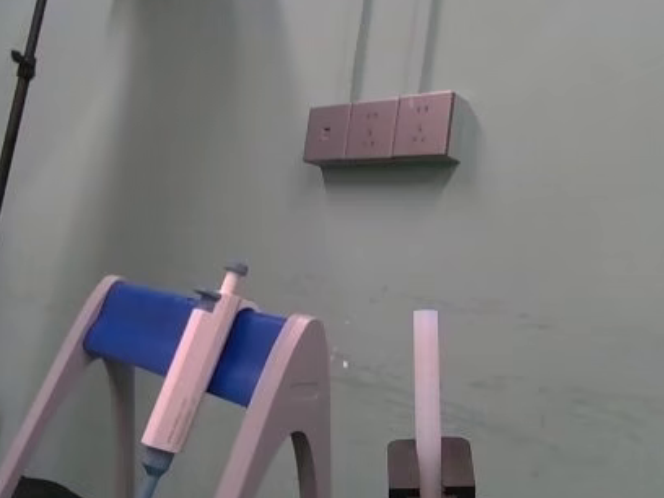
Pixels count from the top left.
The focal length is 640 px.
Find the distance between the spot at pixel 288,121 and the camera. Estimated at 106.9 cm.
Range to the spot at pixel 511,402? Roughly 73.0 cm from the viewpoint.
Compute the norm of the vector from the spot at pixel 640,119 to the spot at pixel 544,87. About 13.0 cm, straight-line.
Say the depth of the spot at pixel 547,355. 70.9 cm from the camera.
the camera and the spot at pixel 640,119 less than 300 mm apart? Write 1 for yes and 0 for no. 0
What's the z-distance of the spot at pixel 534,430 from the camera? Somewhere near 70.7 cm.
